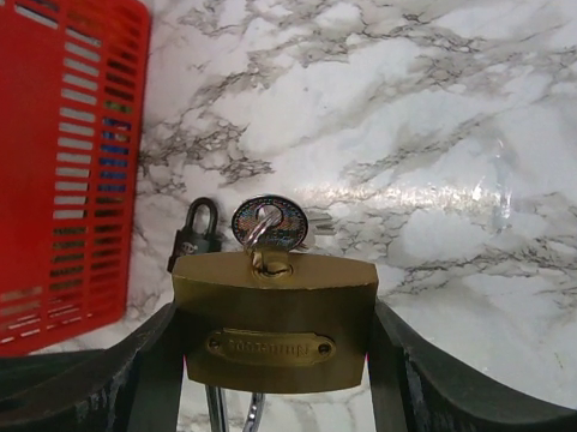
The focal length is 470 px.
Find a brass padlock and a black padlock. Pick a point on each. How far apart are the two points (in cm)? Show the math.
Brass padlock: at (280, 333), depth ≈ 13.4 cm
Black padlock: at (190, 243), depth ≈ 49.1 cm
Gap across the image ≈ 11.1 cm
Depth gap = 49.1 − 13.4 = 35.7 cm
Distance = √(gap across the image² + depth gap²) = √(11.1² + 35.7²) = 37.4 cm
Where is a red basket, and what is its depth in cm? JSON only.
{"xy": [29, 47], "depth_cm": 42.4}
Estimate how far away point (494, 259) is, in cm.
34.9
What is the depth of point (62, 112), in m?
0.467
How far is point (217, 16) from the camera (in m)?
0.490
